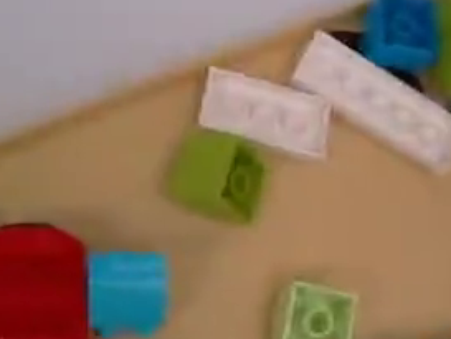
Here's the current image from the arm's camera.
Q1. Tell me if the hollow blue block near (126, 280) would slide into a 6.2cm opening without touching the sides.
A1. Yes

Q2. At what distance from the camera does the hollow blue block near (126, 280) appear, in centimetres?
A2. 26.6cm

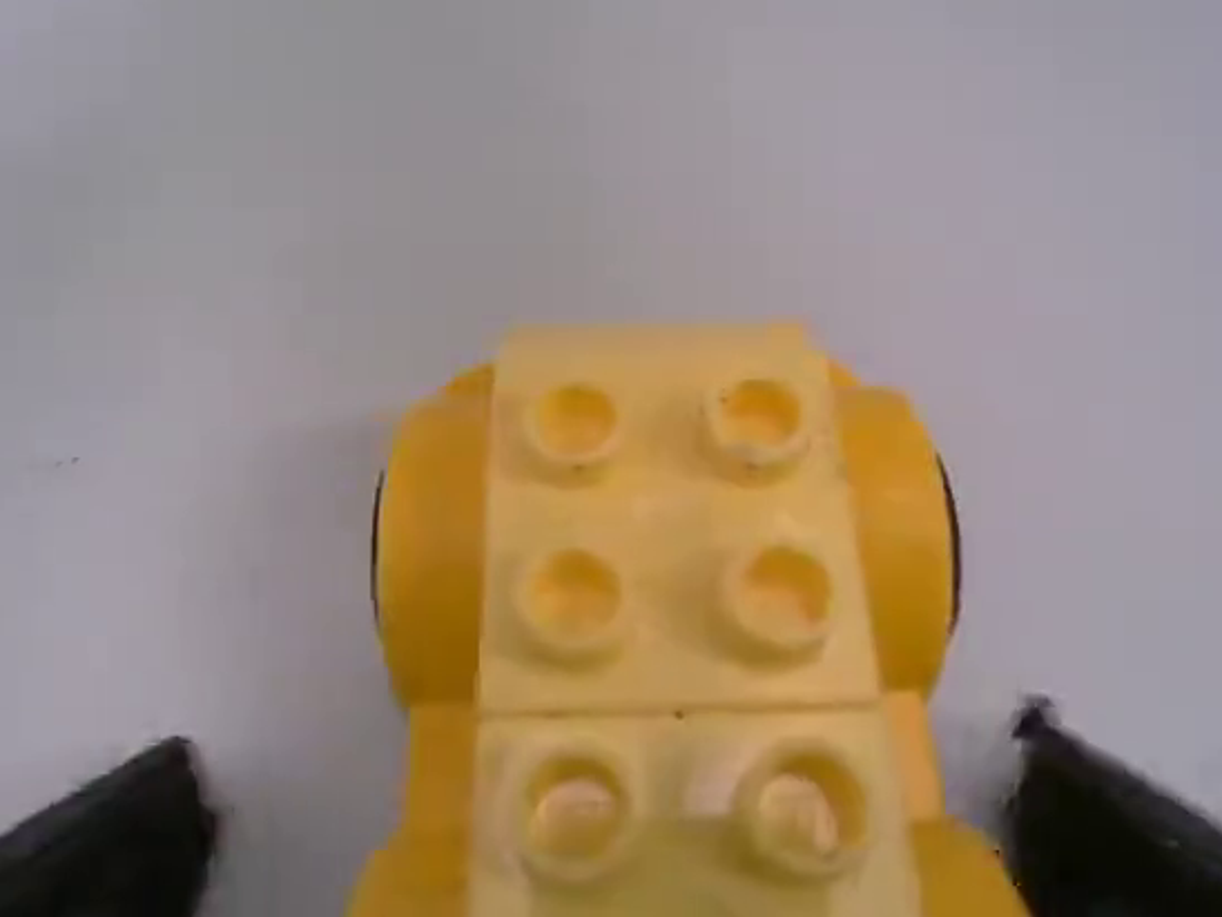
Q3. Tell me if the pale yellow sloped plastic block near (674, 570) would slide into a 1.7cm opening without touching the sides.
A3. No

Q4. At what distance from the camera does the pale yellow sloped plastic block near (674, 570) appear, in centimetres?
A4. 7.1cm

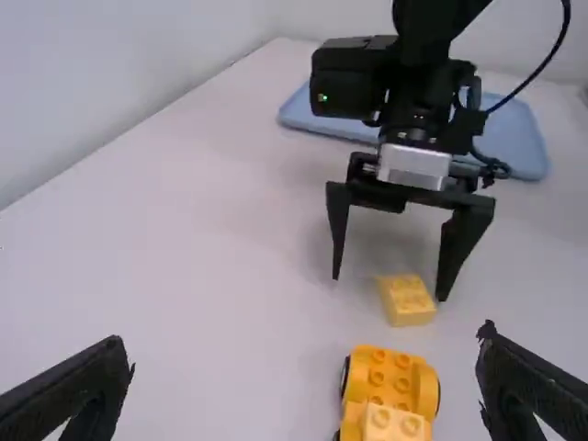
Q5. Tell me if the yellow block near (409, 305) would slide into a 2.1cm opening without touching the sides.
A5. No

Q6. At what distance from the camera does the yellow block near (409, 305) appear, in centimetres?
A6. 28.1cm

